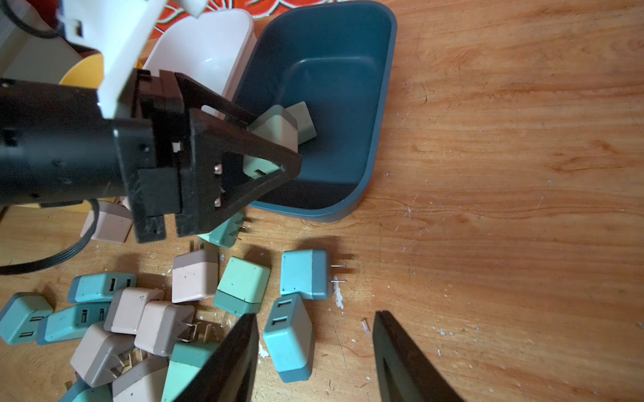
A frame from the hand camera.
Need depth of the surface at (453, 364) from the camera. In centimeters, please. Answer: approximately 18.1 cm
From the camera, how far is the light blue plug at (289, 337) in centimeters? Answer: approximately 16.8 cm
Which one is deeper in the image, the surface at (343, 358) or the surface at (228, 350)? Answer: the surface at (343, 358)
